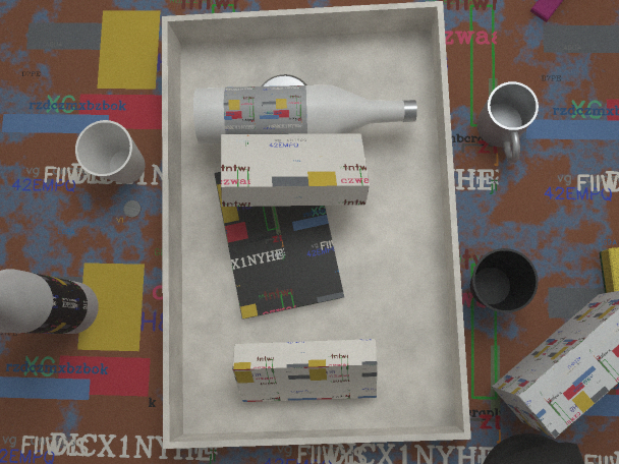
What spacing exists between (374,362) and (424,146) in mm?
336

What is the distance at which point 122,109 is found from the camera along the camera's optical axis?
1030 millimetres

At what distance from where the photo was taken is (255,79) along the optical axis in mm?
1020

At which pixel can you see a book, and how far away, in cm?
[280, 256], 96.3 cm

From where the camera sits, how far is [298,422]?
93.6cm

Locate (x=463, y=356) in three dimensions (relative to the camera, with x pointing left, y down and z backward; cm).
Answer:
(-20.2, 16.3, -86.5)

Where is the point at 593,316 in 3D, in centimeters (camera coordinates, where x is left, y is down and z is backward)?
(-36.3, 10.9, -84.5)

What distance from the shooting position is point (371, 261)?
96.5 cm

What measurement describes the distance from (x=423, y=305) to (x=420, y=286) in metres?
0.028

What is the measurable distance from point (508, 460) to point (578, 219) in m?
0.358

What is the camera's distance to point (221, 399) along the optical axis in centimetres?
94.8

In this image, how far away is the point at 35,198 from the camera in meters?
1.016

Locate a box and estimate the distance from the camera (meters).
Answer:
[293, 170], 0.867 meters

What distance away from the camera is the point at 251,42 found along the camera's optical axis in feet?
3.379

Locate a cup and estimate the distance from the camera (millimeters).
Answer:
(504, 281), 947 millimeters

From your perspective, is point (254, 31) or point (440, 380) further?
point (254, 31)

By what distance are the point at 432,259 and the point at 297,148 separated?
25.5 centimetres

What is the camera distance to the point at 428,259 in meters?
0.960
